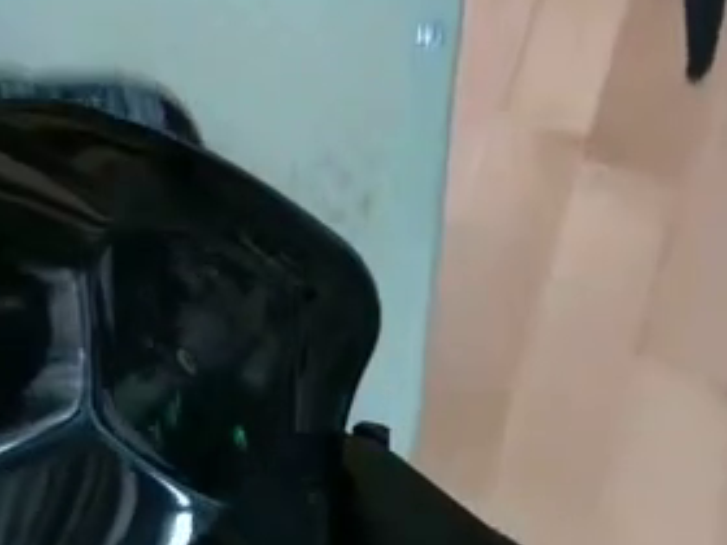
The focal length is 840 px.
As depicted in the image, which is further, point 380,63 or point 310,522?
point 380,63

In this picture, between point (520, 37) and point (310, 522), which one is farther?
point (520, 37)

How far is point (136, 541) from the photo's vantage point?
12.0cm

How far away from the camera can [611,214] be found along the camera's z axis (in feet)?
1.479

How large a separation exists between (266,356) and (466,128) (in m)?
0.373

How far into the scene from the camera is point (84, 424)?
124mm

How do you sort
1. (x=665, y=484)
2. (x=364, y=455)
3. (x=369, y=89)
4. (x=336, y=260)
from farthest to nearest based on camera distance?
(x=665, y=484) > (x=369, y=89) > (x=336, y=260) > (x=364, y=455)

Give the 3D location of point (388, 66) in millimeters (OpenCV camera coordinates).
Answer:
(7, -71, 300)

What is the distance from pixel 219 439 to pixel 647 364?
0.327m

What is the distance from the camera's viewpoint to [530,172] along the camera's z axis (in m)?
0.464

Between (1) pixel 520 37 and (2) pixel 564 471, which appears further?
(1) pixel 520 37

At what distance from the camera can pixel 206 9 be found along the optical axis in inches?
12.20

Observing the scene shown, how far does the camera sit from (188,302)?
12.6 cm

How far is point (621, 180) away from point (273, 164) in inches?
9.49

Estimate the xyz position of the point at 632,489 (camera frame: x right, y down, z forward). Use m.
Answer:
(0.116, 0.096, 0.382)

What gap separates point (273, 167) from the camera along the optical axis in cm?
28.3

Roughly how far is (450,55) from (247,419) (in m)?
0.209

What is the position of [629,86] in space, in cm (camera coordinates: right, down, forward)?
(14.2, -10.1, 49.0)

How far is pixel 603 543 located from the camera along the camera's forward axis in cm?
37.1

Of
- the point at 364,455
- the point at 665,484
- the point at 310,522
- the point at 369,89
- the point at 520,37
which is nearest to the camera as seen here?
the point at 310,522

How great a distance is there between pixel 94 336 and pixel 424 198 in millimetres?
164

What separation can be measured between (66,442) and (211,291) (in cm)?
3.3

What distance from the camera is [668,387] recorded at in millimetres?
406
